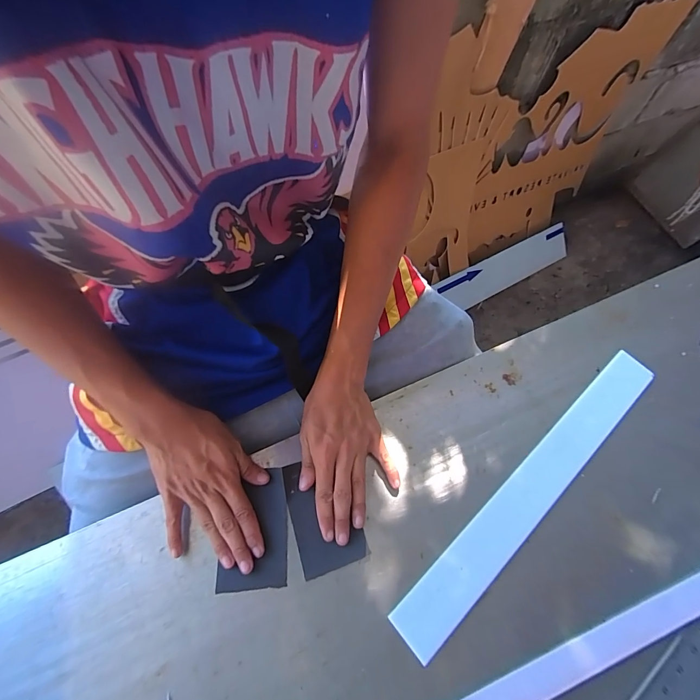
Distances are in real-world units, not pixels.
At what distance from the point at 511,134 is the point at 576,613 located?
1.27 meters

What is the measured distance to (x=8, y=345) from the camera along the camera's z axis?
95.4 centimetres

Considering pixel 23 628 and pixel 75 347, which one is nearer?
pixel 75 347

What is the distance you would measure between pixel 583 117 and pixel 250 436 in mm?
1651

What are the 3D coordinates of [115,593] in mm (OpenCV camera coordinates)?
(-226, 235, 342)

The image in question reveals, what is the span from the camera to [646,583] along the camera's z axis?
36.7 cm

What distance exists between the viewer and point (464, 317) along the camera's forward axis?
490 millimetres

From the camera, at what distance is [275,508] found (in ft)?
1.25

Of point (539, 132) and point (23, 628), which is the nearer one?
point (23, 628)

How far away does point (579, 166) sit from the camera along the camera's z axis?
1.54 meters

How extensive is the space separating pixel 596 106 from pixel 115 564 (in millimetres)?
1846

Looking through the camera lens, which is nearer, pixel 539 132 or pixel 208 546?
pixel 208 546

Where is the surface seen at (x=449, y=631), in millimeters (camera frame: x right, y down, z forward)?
(97, 274, 345)

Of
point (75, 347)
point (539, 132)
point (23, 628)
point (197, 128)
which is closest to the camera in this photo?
point (197, 128)

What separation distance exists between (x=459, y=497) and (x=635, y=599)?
191mm

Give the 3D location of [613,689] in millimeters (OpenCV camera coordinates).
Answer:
(254, 327, 341)

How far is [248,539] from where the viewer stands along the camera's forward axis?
1.181 ft

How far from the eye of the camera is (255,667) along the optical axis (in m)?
0.33

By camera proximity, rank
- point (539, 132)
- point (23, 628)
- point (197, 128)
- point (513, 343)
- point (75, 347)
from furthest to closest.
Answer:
1. point (539, 132)
2. point (513, 343)
3. point (23, 628)
4. point (75, 347)
5. point (197, 128)

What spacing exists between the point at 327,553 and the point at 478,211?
1.31 meters

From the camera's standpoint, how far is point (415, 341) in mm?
442

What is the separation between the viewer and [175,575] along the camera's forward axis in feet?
1.15

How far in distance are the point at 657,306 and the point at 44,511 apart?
173.5cm
